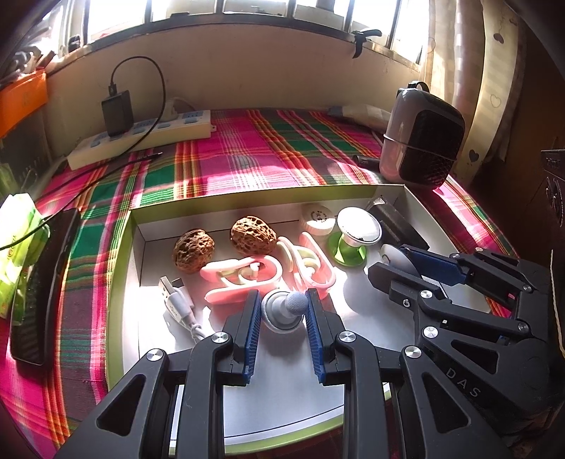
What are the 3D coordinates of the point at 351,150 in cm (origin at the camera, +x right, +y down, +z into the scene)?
(10.8, -13.9, 30.9)

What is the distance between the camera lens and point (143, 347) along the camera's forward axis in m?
0.10

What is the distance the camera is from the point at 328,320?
8.9cm

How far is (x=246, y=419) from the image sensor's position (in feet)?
0.28

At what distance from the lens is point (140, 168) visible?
22.0 centimetres

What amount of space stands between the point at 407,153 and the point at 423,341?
0.22 meters

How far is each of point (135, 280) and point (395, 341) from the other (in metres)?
0.18

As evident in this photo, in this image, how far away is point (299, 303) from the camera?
102 millimetres

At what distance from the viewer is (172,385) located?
0.06m

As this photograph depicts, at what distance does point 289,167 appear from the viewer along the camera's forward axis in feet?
0.79

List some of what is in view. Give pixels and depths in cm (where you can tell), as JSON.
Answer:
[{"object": "green packet", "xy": [22, 222]}, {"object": "black phone", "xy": [39, 282]}, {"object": "white USB plug", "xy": [175, 304], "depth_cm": 10.6}, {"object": "green-footed white knob", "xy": [357, 232], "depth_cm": 13.9}, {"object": "round white cap", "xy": [318, 219], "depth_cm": 16.0}, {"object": "white power strip", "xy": [171, 132], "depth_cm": 25.3}]

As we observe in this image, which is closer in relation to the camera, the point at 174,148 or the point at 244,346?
the point at 244,346

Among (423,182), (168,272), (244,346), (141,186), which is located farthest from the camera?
(423,182)

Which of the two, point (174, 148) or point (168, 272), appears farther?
point (174, 148)

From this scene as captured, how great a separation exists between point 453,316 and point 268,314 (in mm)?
93

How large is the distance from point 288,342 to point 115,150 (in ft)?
1.10

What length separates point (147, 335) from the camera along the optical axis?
0.10 m

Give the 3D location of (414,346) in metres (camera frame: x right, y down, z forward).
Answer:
(0.051, 0.041, 0.065)
